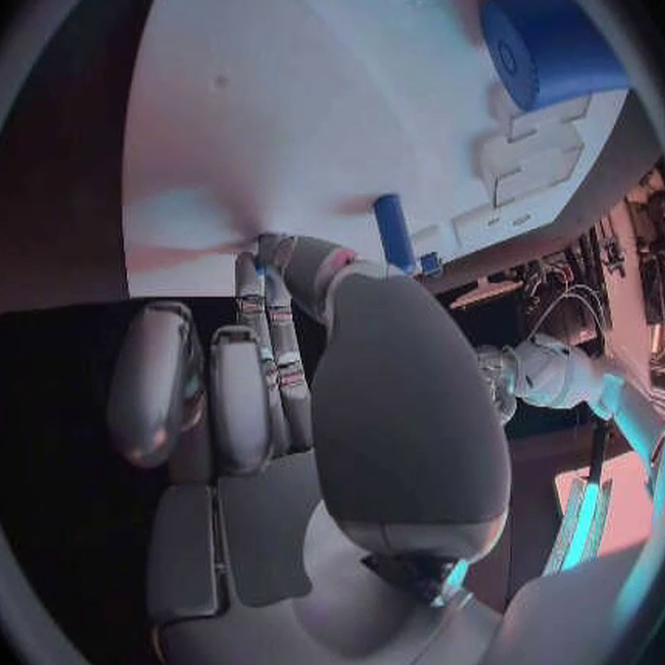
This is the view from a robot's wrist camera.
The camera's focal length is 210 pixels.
How far into the scene is the peg located at (393, 229), counting from the camera (cm)? Just the number.
10.2

Along the viewing direction, how far away is the spot at (291, 214) (cm)? Just the number.
12.0

Depth order question: does the spot at (436, 118) come after the spot at (444, 184) going away from the camera? Return a boolean.
False

i need the depth for the spot at (150, 211)
[cm] Just the number.
7.1

Give me the depth of the spot at (225, 197). [cm] Just the number.
8.8

How much is the distance from the spot at (293, 110) to the peg located at (393, 229) (cm)? Just the number.
6.7

Give the depth of the spot at (293, 110) relative to the camera. [cm] Just the number.
5.9

In this picture, how far from the camera is the spot at (320, 172) (cm)? Just the number.
9.3

